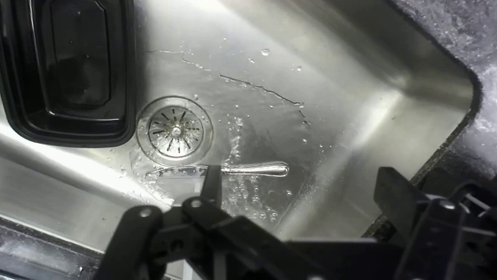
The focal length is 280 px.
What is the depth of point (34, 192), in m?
0.354
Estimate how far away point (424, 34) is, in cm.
27.9
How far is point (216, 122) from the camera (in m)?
0.432
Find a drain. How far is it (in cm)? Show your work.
Position in the image: (175, 137)
Edge pixels: (171, 165), (177, 97)
Apparent size = √((177 - 171)² + (165 - 97)²) = 68 px
Physical size ≈ 10.8 cm
Distance = focal length × physical size / apparent size = 280 × 10.8 / 68 = 44.5 cm
